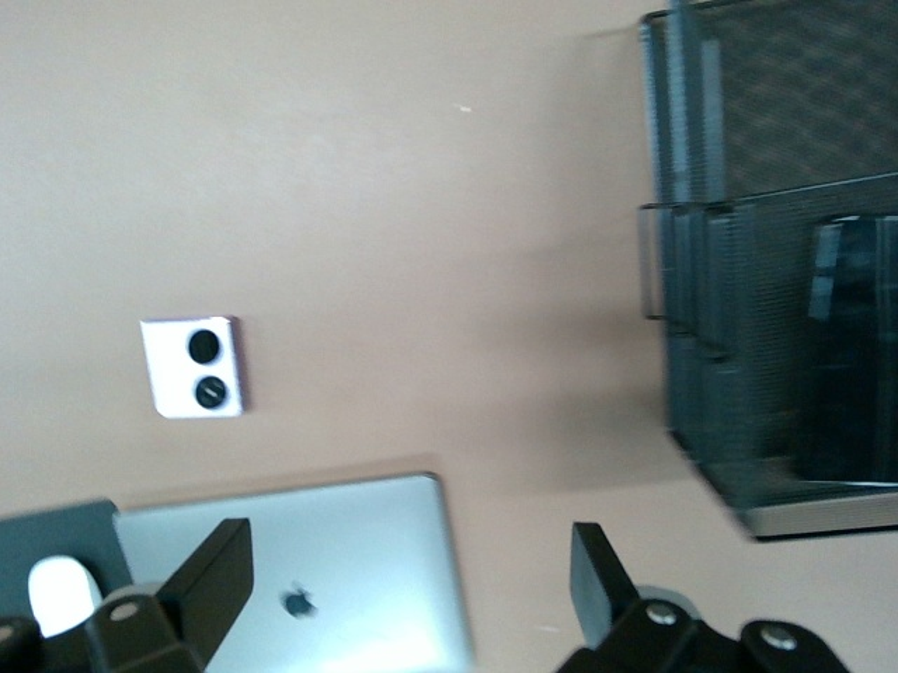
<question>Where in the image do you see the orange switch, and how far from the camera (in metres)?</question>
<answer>The camera can't see the orange switch from here.</answer>
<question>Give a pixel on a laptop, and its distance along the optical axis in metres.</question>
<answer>(407, 575), 0.50 metres</answer>
